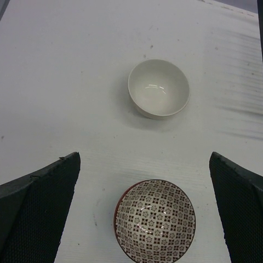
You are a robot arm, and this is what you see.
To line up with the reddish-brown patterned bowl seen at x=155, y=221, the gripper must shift right.
